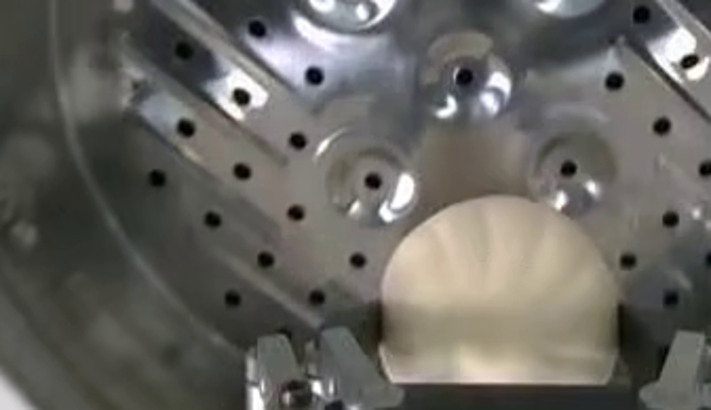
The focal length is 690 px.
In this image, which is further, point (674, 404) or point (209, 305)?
point (209, 305)

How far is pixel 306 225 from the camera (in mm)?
269

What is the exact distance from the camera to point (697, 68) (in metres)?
0.224

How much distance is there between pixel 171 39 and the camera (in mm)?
250

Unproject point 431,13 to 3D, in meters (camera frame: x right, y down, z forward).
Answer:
(0.026, -0.065, 0.232)

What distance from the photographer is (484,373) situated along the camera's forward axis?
0.756ft

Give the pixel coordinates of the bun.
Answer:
[492, 303]

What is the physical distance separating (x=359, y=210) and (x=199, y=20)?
0.287 feet

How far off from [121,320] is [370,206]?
92 millimetres

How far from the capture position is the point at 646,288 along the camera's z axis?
0.257 meters

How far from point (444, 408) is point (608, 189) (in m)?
0.125

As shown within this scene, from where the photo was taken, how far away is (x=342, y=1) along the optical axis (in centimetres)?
23.5

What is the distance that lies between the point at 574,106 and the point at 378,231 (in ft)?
0.284

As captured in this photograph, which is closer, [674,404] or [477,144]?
[674,404]

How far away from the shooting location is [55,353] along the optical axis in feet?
0.716

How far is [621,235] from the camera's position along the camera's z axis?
0.251m

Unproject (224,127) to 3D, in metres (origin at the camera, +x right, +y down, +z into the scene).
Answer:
(-0.046, -0.028, 0.259)
